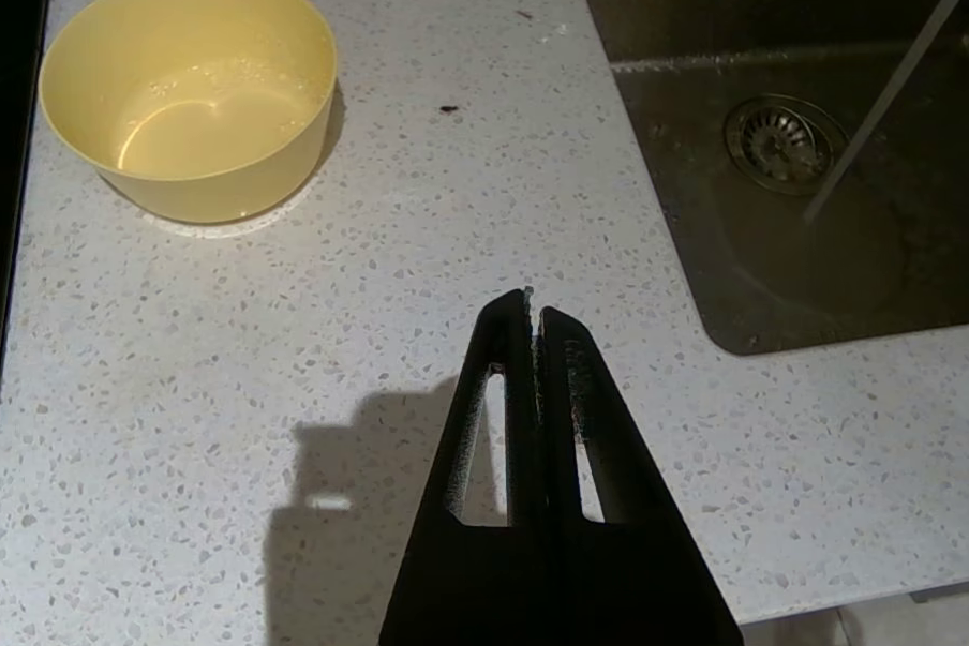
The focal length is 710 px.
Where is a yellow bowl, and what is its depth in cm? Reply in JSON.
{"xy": [190, 91], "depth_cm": 34.8}
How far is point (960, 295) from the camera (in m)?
0.574
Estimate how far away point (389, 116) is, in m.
0.350
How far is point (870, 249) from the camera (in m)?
0.590
